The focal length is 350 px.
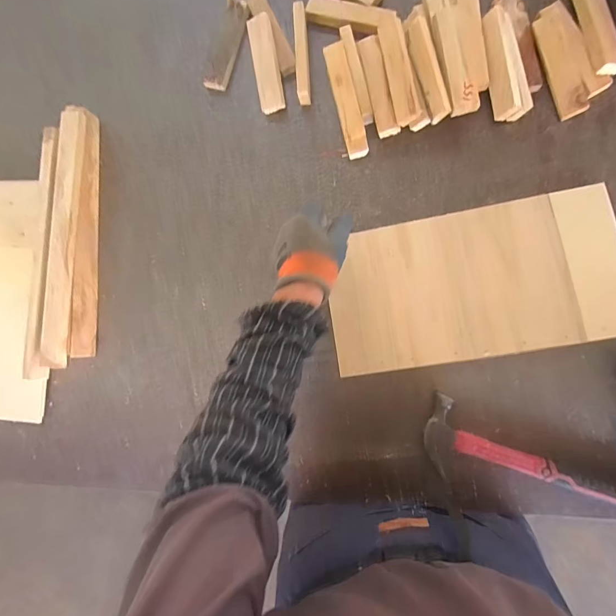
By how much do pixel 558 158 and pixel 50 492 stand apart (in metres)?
2.289

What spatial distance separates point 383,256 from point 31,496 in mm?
2024

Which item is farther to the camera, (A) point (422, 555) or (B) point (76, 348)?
(B) point (76, 348)

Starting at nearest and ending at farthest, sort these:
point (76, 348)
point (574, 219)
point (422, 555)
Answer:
point (422, 555) < point (574, 219) < point (76, 348)

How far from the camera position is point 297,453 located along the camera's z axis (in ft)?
1.971

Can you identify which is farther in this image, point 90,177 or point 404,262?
point 90,177

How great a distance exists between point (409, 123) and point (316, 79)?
19.0cm

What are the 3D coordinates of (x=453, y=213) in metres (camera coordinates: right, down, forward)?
(0.232, -0.150, 0.553)

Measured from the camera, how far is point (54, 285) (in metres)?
0.623

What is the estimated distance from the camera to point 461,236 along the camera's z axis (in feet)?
1.782

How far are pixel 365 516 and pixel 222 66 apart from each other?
29.94 inches

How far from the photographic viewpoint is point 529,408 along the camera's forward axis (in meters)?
0.534

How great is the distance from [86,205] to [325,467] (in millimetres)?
614

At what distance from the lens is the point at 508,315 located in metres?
0.519

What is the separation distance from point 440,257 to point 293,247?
25.2 centimetres

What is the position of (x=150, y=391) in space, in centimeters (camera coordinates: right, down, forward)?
(-27.8, 14.8, 64.1)

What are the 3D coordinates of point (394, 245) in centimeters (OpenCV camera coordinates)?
(14.1, -10.1, 56.6)

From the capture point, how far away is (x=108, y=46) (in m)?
0.695

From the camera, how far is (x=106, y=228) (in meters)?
0.668

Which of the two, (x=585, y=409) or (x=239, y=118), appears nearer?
(x=585, y=409)

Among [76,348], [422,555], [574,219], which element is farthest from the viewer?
[76,348]

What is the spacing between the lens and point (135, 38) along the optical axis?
2.229 feet

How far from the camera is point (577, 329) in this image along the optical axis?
0.499 m
